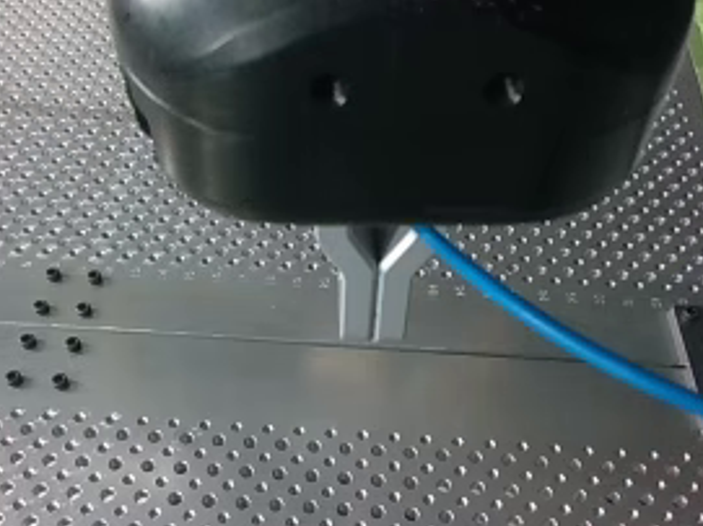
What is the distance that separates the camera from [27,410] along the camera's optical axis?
493mm

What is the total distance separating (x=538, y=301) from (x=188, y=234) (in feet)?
0.87

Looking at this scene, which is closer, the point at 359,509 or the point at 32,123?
the point at 359,509

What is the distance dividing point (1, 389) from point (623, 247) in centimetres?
46.1

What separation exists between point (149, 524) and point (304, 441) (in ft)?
0.34

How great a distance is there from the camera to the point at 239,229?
60.9cm

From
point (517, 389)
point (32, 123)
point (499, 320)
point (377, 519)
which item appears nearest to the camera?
point (377, 519)

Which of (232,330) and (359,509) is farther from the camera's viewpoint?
(232,330)

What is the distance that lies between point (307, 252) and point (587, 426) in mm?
233

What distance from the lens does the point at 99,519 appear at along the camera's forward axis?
448 millimetres

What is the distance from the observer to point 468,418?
20.01 inches

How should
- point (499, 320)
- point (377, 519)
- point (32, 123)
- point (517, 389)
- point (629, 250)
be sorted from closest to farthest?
point (377, 519) → point (517, 389) → point (499, 320) → point (629, 250) → point (32, 123)

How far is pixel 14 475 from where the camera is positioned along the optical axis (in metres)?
0.46

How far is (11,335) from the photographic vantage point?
20.85 inches

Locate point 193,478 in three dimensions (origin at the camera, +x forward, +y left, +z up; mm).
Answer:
(469, 95, -130)

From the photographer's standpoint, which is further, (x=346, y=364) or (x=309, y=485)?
(x=346, y=364)

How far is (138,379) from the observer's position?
20.17 inches

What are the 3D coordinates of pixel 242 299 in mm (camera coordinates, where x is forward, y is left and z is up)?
(563, 78, -26)

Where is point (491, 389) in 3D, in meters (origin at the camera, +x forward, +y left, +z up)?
(0.523, -0.092, -0.084)

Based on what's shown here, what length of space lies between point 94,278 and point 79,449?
138 millimetres

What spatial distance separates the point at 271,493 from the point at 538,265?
268 millimetres

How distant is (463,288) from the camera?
0.58 meters

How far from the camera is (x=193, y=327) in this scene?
1.781ft
